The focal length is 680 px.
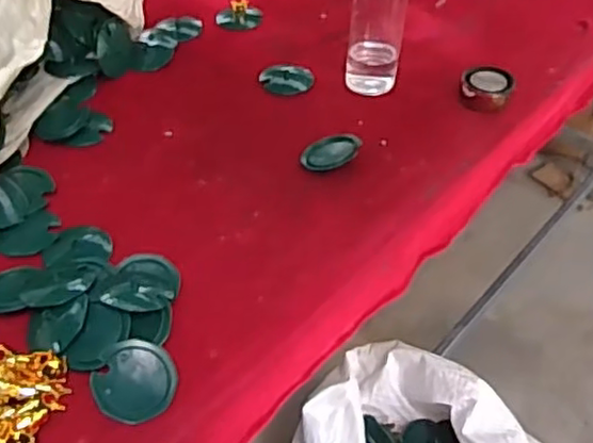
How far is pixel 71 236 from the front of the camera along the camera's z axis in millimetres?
748

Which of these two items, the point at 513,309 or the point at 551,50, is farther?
the point at 513,309

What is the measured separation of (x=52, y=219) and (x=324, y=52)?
20.14 inches

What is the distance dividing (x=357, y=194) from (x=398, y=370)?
1.074 feet

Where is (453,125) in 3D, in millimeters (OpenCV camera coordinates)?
(206, -127, 923)

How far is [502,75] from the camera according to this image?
949 mm

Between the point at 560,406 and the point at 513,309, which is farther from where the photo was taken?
the point at 513,309

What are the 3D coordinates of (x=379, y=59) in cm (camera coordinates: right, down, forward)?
(11.5, -22.9, 98.2)

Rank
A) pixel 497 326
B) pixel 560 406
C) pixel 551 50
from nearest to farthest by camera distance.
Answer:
1. pixel 551 50
2. pixel 560 406
3. pixel 497 326

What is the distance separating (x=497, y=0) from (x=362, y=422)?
73.1 centimetres

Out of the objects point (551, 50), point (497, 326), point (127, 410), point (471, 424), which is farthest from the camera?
point (497, 326)

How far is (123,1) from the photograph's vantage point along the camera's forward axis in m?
0.967

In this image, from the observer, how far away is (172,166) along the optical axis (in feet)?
2.861

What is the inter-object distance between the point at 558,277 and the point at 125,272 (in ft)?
4.313

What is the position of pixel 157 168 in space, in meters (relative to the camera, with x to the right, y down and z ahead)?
(-0.180, -0.068, 0.870)

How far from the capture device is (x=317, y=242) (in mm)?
764

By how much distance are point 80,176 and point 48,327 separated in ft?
0.779

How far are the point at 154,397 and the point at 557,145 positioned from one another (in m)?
1.662

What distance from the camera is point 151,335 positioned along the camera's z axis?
64.1cm

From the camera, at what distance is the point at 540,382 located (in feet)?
5.207

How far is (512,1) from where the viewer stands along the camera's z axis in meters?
1.178

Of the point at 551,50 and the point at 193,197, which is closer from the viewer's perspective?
the point at 193,197

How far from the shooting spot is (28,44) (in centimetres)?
79.9
